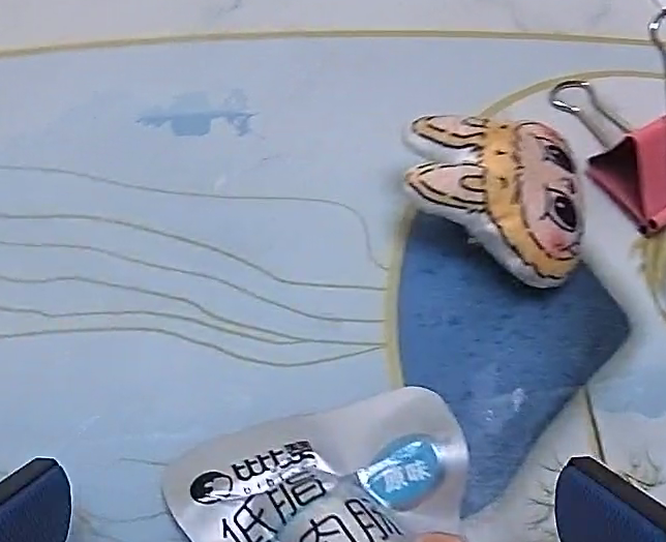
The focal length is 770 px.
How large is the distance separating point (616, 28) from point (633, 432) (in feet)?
0.612

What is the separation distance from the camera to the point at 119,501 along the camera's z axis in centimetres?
17.4

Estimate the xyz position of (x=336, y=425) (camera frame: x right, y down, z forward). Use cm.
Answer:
(0.1, 3.8, 18.8)

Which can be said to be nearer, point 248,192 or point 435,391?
point 435,391

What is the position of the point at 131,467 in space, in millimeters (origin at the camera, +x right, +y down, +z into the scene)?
(-49, 47, 179)

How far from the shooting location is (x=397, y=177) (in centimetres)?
24.1

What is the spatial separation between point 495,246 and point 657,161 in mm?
70

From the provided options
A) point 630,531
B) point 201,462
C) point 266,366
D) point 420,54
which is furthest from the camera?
point 420,54

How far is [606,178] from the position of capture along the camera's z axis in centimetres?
24.6

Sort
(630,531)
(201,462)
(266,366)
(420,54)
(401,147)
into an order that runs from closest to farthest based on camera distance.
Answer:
(630,531) → (201,462) → (266,366) → (401,147) → (420,54)

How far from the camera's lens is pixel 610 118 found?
10.66 inches

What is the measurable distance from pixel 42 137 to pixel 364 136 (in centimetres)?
10.5

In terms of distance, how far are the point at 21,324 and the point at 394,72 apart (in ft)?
0.503

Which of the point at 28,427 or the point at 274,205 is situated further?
the point at 274,205

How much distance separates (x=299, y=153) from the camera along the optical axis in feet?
0.794

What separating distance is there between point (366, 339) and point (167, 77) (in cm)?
11.8

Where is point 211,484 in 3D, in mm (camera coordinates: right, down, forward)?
(-28, 49, 173)

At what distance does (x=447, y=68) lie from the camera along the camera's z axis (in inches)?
10.79

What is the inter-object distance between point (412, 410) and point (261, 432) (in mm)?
37

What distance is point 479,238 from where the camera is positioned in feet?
0.694

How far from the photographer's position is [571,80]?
0.918 feet

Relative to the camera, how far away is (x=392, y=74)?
0.882 ft
